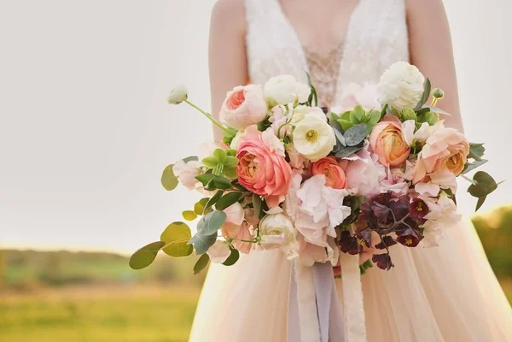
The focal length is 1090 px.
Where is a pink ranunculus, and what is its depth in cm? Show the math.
Position in the image: (264, 167)
Edges: (252, 133), (277, 204)
Size in pixels = √((277 - 252)² + (204 - 133)²) = 75 px
Real size ≈ 9.0 cm
Distance = focal length · real size / size in pixels = 1090 · 9.0 / 75 = 130.8 cm
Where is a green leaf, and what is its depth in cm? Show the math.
Position in the image: (145, 255)
Edges: (130, 267), (164, 241)
Size in pixels = √((164 - 130)² + (267 - 241)²) = 43 px
Real size ≈ 5.1 cm
Distance = focal length · real size / size in pixels = 1090 · 5.1 / 43 = 129.3 cm
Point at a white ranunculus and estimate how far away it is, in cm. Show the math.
Position in the image: (401, 85)
Edges: (383, 104), (416, 67)
Size in pixels = √((416 - 383)² + (104 - 67)²) = 50 px
Real size ≈ 6.2 cm
Distance = focal length · real size / size in pixels = 1090 · 6.2 / 50 = 135.2 cm
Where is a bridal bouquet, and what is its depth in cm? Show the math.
Position in the image: (322, 174)
Edges: (132, 256), (483, 149)
Size in pixels = √((483 - 132)² + (256 - 149)²) = 367 px
Real size ≈ 45.0 cm
Distance = focal length · real size / size in pixels = 1090 · 45.0 / 367 = 133.7 cm
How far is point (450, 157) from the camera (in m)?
1.326
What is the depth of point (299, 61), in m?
1.842
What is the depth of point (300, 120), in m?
1.329
